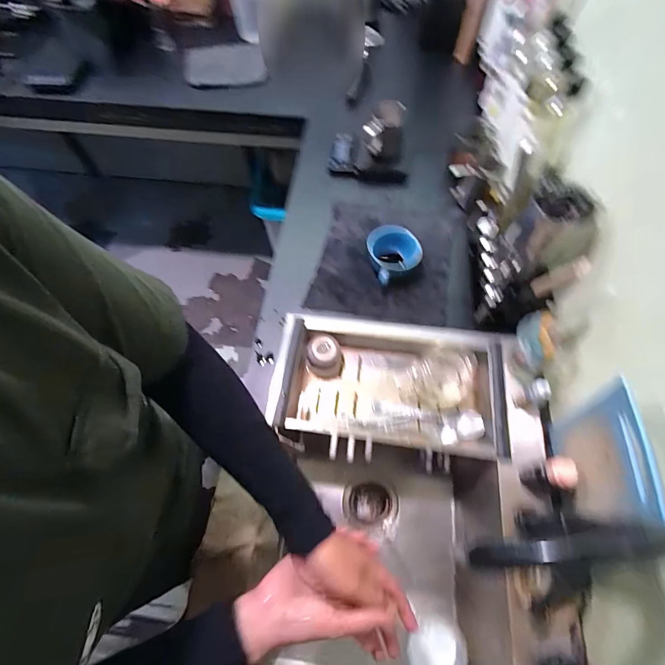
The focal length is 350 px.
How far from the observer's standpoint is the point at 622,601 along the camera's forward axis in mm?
395

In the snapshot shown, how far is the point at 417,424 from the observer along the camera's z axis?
2.039 ft

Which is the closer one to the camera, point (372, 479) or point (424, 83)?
point (372, 479)

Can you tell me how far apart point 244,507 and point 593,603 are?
1.502 ft

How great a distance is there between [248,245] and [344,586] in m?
1.947

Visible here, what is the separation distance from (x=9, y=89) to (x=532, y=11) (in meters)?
1.317

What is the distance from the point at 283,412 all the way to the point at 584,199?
0.534 metres

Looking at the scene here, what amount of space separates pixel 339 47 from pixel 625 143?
1.061 m

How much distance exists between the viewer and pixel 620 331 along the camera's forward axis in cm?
67.1

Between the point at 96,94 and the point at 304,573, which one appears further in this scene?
the point at 96,94

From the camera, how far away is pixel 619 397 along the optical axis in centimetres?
38.0

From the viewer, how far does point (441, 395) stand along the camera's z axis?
61.4 centimetres

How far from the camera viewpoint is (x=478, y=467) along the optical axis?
71.9 cm

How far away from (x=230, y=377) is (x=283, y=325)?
0.282 meters

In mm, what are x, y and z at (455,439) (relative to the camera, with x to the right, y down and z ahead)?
(207, 181, 597)

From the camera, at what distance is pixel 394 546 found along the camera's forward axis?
67.6 cm

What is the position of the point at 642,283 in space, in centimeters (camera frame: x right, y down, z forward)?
(55.5, -8.8, 63.4)

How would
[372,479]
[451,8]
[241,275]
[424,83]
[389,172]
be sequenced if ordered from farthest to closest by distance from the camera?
1. [241,275]
2. [424,83]
3. [451,8]
4. [389,172]
5. [372,479]

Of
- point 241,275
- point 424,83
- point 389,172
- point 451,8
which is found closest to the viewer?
point 389,172

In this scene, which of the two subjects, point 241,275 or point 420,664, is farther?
point 241,275

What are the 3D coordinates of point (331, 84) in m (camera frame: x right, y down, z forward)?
(-0.005, -0.926, 1.318)

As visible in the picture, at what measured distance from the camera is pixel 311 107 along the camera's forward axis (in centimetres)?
143.8

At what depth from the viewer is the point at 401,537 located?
0.679 meters
